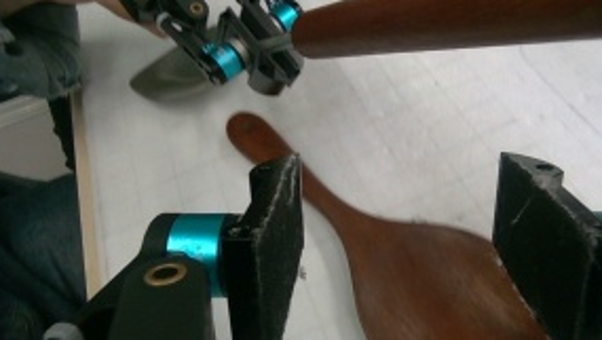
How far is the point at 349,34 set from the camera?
0.15 m

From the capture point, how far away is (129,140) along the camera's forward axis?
309mm

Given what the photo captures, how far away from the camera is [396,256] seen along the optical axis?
0.679 feet

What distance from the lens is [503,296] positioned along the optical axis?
0.609 feet

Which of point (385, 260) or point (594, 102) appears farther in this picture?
point (594, 102)

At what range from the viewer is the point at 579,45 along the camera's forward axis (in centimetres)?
26.6

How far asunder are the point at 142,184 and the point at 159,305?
9.13 inches

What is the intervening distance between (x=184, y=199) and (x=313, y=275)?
0.302 feet

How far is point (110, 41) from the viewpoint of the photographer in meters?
0.38

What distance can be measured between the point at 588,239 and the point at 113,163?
28.5 centimetres

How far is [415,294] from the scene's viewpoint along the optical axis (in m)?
0.20

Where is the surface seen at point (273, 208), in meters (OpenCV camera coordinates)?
(-0.005, 0.007, 0.088)

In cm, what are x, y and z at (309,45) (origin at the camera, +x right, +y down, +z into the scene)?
(0.4, -4.9, 18.1)

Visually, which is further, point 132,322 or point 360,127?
point 360,127

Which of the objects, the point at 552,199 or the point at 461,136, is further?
the point at 461,136

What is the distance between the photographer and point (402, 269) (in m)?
0.20

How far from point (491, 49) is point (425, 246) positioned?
14.9 cm
